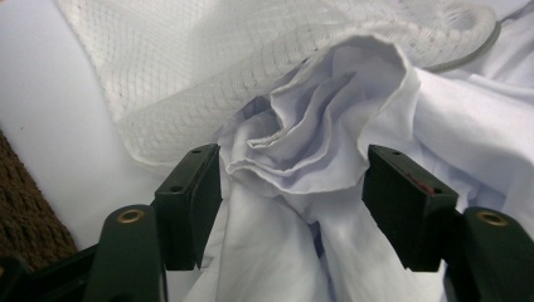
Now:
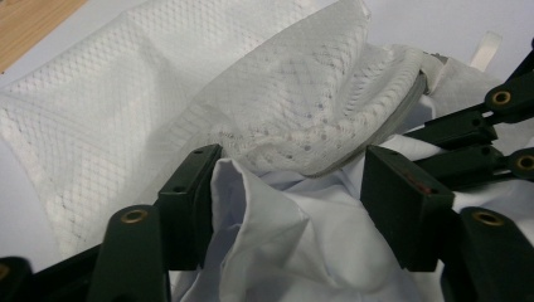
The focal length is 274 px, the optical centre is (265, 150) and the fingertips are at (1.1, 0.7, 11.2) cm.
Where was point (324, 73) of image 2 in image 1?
out of view
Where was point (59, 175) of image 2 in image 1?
[119, 64]
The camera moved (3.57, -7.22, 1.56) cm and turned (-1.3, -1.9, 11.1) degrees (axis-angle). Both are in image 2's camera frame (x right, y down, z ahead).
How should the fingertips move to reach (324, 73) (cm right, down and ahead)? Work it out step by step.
Same point in image 1: out of view, so can't triangulate
Depth by eye ≈ 11.9 cm
Right of the camera = (x − centre x) × depth ÷ focal length = (324 − 265) × 11.9 ÷ 274 = 2.6 cm
Down from the camera = (y − centre y) × depth ÷ focal length = (73 − 150) × 11.9 ÷ 274 = -3.3 cm
Offset = (right, down, depth) − fingertips = (2.6, -3.3, 11.9) − (1.1, 0.7, 11.2) = (1.5, -4.0, 0.7) cm
Between the fingers? no
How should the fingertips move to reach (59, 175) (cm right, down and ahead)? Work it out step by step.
Same point in image 1: (119, 64)
Lens distortion: small
Corrected for the turn = (119, 64) rotated by (1.3, 1.9, -11.1) degrees = (115, 87)
Shift in y = 87 − 175 = -88 px
Pixels from centre = 87 − 150 = -63 px
Depth = (focal length × move down − pixels from centre × move ahead) ÷ shift = (274 × (-7.22) − (-63) × 1.56) ÷ (-88) = (-1978.28 − (-98.28)) ÷ (-88) = -1880 ÷ (-88) = 21.4 cm
Right of the camera ≈ -16.3 cm
Down from the camera ≈ 2.0 cm
Offset = (right, down, depth) − fingertips = (-16.3, 2.0, 21.4) − (1.1, 0.7, 11.2) = (-17.4, 1.3, 10.2) cm
Between the fingers? no
